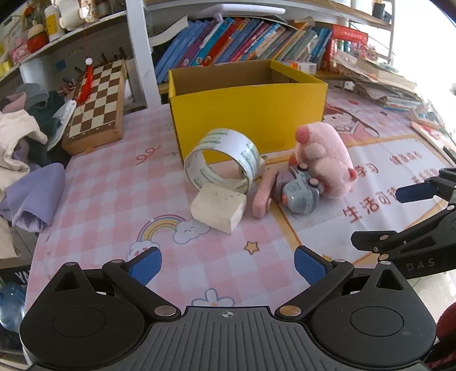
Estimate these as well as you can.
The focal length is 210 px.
pixel of the chessboard: column 95, row 105
pixel of the pink plush pig: column 325, row 157
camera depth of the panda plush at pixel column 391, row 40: No panda plush in view.
